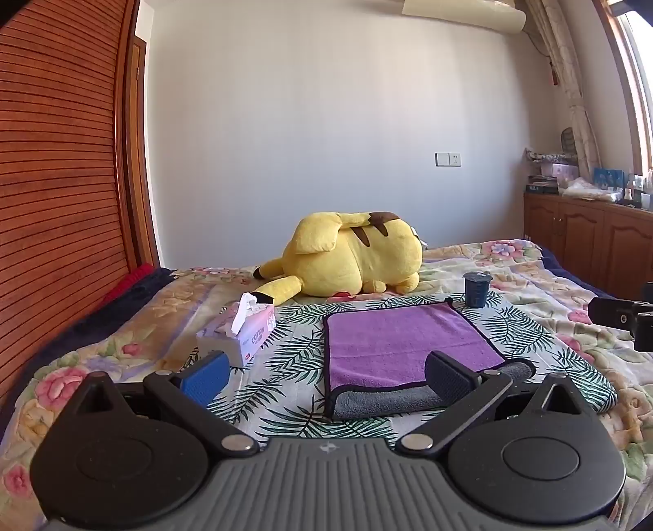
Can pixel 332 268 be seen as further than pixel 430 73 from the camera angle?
No

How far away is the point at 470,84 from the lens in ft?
4.821

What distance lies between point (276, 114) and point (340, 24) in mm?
741

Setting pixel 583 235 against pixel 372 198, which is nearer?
pixel 583 235

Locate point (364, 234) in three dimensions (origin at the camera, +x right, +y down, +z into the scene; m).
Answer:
(0.092, -0.128, 0.796)

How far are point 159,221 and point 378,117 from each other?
151.1 cm

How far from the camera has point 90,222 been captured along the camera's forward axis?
2.038 feet

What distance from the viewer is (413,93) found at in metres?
1.512

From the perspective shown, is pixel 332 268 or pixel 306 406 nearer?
pixel 306 406

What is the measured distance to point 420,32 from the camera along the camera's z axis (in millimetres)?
1367

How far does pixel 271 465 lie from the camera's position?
0.054m

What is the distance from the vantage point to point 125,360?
18.31 inches

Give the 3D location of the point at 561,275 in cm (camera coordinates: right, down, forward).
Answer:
(77.9, -2.5, 80.2)

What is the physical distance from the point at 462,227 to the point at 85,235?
1.884 m

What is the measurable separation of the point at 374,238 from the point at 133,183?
0.771 metres

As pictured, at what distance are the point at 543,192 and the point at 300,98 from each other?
157.5 centimetres

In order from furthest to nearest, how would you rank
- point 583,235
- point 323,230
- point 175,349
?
point 583,235 > point 323,230 > point 175,349

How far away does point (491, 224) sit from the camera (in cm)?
174.2

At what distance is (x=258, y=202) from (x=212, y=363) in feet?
5.657

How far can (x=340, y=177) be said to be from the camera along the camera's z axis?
1.676 metres

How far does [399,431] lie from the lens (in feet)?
1.005

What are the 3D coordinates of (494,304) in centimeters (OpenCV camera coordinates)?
(37.5, 4.9, 61.7)

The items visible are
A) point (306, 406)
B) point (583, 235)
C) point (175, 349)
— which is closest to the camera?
point (306, 406)
